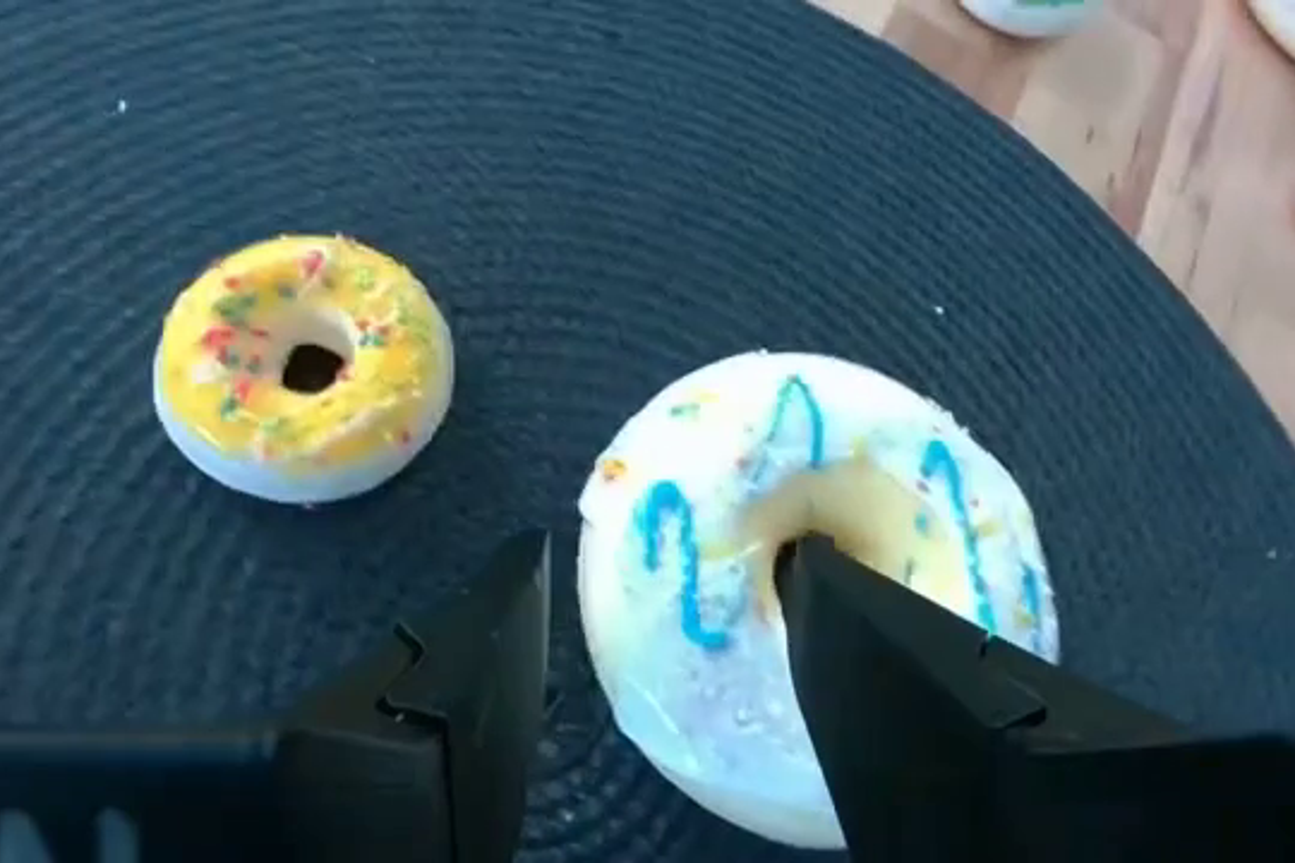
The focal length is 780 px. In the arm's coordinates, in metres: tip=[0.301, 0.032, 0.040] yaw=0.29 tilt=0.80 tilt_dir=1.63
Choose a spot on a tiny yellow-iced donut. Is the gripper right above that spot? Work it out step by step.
Tiny yellow-iced donut: pixel (303, 370)
Going straight down, the gripper lands at: (681, 573)
Offset right in the picture ~ -0.061 m
Offset up in the picture ~ 0.042 m
Picture right, in the arm's axes = (cos(yaw), sin(yaw)) = (cos(0.29), sin(0.29)) = (0.958, 0.286)
Picture up, in the arm's axes = (-sin(yaw), cos(yaw)) = (-0.286, 0.958)
Move = offset right * picture right + offset up * picture up = -0.061 * (0.958, 0.286) + 0.042 * (-0.286, 0.958) = (-0.070, 0.023) m
New position = tip + move = (0.301, 0.032) + (-0.070, 0.023) = (0.231, 0.055) m
Length of the move = sqrt((-0.070)**2 + 0.023**2) = 0.074 m
Lined up (within 0.02 m)? 0.074 >= 0.02, so no
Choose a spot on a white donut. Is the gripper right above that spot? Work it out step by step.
White donut: pixel (782, 447)
Going straight down, the gripper lands at: (681, 573)
Offset right in the picture ~ 0.013 m
Offset up in the picture ~ 0.017 m
Picture right, in the arm's axes = (cos(yaw), sin(yaw)) = (cos(0.29), sin(0.29)) = (0.958, 0.286)
Picture up, in the arm's axes = (-sin(yaw), cos(yaw)) = (-0.286, 0.958)
Move = offset right * picture right + offset up * picture up = 0.013 * (0.958, 0.286) + 0.017 * (-0.286, 0.958) = (0.008, 0.020) m
New position = tip + move = (0.301, 0.032) + (0.008, 0.020) = (0.309, 0.052) m
Length of the move = sqrt(0.008**2 + 0.020**2) = 0.022 m
Lined up (within 0.02 m)? 0.022 >= 0.02, so no
